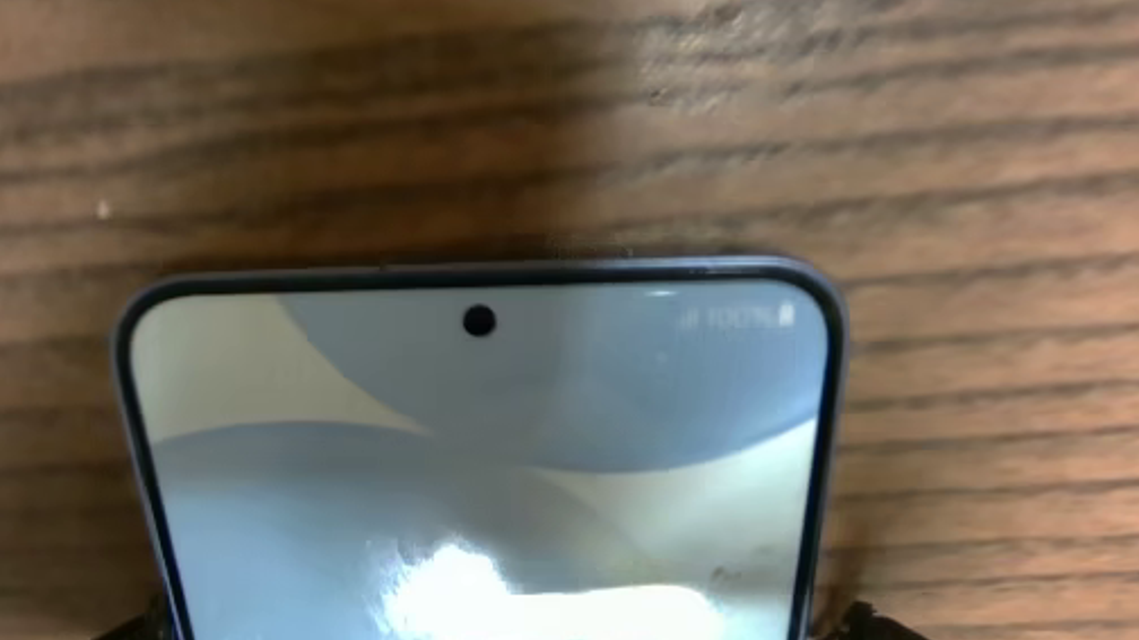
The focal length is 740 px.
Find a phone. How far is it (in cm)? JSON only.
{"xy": [482, 462], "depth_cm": 8.2}
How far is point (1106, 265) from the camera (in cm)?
8.3
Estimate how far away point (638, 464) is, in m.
0.08
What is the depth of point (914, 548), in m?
0.10
